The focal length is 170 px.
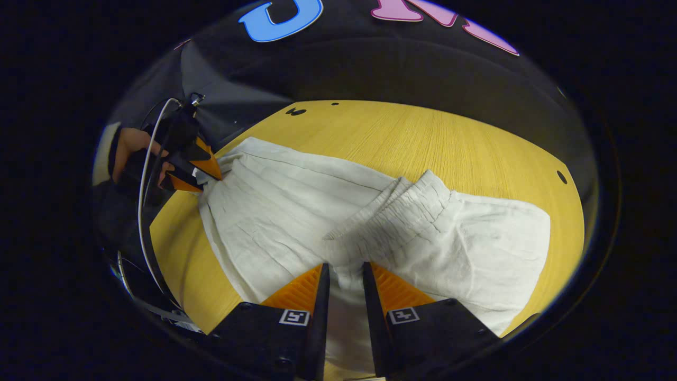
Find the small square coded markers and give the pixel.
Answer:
(294,317)

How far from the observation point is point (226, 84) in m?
0.374
